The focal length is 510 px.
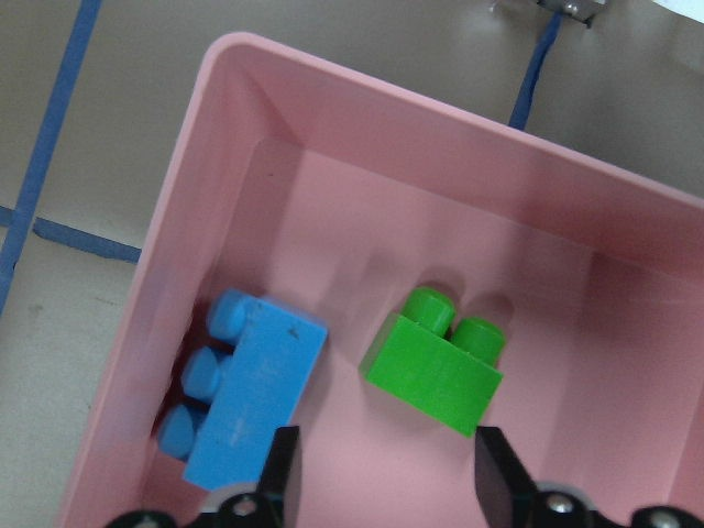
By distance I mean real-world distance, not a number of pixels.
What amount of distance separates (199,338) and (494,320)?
169 mm

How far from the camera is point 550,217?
0.28 m

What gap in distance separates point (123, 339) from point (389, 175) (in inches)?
6.60

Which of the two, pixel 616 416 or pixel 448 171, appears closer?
pixel 448 171

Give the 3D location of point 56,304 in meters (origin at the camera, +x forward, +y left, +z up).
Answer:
(0.280, 0.164, -0.021)

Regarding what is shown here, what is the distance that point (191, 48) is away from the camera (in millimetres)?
286

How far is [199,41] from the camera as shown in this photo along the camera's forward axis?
0.939 feet

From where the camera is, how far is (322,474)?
29.3 cm

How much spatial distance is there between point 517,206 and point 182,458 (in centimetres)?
22.0

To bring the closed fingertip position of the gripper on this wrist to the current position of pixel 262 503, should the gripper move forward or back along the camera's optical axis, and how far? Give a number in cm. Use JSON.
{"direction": "back", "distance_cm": 4.8}

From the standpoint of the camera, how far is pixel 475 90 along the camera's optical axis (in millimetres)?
302

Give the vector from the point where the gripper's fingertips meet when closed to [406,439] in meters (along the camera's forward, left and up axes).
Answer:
(0.137, -0.018, -0.043)

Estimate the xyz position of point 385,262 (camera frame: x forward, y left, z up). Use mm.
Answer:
(295, -18, 2)

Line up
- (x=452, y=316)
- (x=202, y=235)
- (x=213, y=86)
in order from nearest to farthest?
(x=213, y=86)
(x=202, y=235)
(x=452, y=316)

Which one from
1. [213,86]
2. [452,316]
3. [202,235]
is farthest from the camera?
[452,316]

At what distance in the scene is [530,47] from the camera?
305 millimetres

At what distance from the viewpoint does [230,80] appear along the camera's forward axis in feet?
0.67

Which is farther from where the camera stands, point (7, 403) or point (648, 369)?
point (648, 369)

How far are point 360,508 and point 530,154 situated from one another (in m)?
0.22

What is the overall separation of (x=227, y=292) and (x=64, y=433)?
121mm

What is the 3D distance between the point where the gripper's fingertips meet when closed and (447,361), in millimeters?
107

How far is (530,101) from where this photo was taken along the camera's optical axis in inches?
12.03

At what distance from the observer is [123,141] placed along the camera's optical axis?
0.928 ft

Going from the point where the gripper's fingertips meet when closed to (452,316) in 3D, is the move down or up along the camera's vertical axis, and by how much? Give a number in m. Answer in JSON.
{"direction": "up", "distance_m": 0.031}

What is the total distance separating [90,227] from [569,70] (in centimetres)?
29.3

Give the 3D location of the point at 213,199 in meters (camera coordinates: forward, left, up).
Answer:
(0.243, 0.067, 0.032)

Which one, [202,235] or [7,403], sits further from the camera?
[7,403]
